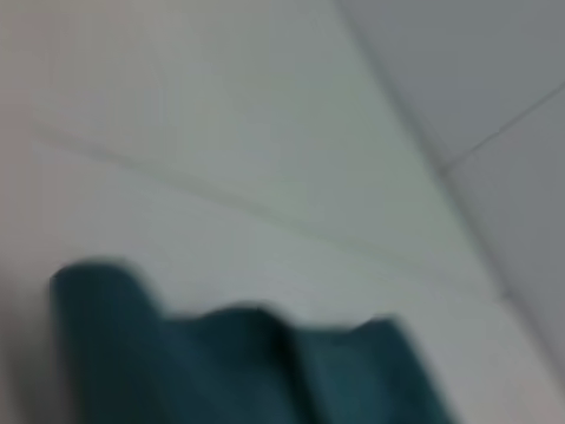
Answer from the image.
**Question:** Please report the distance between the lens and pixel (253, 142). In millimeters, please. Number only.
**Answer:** 561

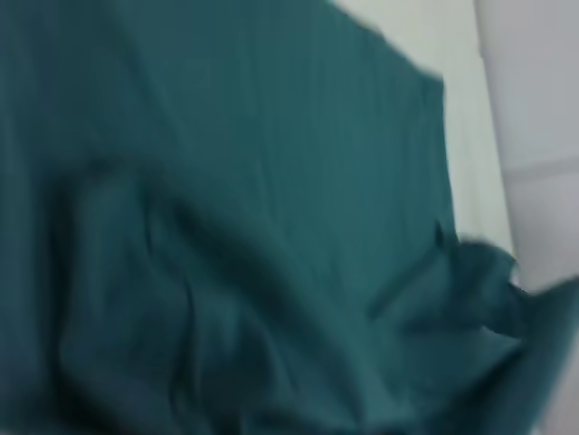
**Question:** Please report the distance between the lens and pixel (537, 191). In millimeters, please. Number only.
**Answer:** 843

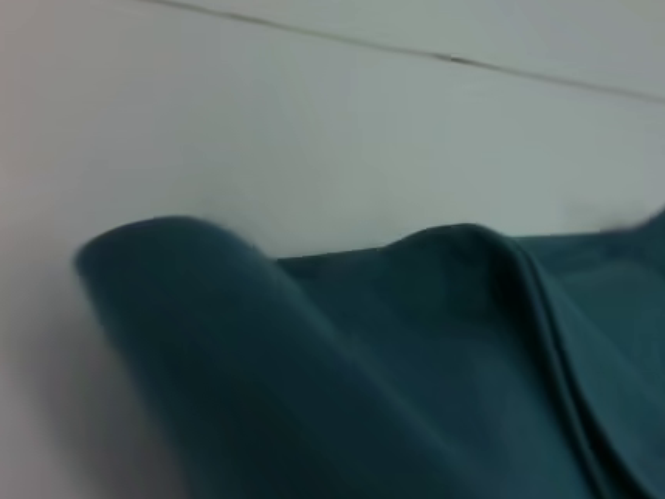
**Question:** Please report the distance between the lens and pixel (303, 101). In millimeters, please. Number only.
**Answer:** 328

